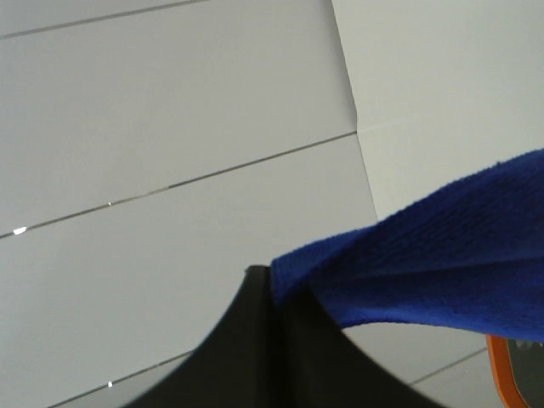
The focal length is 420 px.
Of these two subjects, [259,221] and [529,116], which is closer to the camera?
[529,116]

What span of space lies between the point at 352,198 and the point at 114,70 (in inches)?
24.96

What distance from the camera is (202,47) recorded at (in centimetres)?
97.4

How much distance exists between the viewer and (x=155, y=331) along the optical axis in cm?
97.4

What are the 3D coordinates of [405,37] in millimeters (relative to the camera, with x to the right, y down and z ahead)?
(265, -289, 827)

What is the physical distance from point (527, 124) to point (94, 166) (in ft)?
2.730

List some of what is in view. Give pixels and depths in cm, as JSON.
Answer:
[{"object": "pale panelled wall", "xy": [171, 128], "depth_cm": 96.9}]

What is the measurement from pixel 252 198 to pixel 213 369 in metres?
0.935

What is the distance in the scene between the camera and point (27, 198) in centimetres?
90.0

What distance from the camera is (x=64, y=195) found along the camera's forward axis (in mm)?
922

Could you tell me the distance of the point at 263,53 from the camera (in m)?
1.005

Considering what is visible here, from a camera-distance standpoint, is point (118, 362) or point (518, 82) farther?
point (118, 362)

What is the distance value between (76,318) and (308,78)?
2.515ft

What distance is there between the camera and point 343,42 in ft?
3.440

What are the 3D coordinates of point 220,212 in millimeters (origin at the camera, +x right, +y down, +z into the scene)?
(-118, 65, 993)

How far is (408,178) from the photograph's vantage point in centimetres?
94.2

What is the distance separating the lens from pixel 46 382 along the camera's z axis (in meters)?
0.914
